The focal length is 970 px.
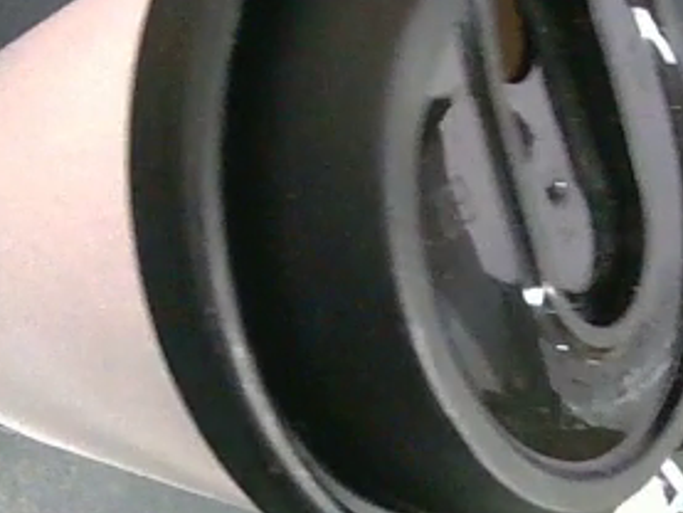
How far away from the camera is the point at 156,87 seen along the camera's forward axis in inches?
3.25

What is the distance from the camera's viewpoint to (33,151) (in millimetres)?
105

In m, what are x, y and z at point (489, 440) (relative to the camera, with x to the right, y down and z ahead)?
(0.013, 0.016, 0.081)

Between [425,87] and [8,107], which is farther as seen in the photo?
[8,107]

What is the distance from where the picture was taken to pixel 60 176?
0.10m

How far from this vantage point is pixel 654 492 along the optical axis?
1.243 feet

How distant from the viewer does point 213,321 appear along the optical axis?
0.256ft

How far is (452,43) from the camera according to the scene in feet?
0.27

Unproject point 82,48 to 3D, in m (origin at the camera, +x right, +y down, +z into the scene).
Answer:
(-0.027, -0.022, 0.103)

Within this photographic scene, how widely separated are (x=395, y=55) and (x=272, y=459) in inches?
1.35

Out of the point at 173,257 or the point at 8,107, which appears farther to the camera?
the point at 8,107

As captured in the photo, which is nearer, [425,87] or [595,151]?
[425,87]

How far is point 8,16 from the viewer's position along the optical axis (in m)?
0.19

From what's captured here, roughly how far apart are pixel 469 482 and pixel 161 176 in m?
0.04

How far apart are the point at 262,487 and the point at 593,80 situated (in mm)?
54

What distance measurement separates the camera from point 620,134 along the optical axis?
0.10m

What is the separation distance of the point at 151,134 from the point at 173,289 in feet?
0.04

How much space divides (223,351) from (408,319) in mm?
15

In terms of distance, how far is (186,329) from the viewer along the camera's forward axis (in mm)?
79

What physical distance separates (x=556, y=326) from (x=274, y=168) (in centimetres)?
3.3

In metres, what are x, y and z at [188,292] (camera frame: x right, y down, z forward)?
(-0.012, 0.003, 0.079)
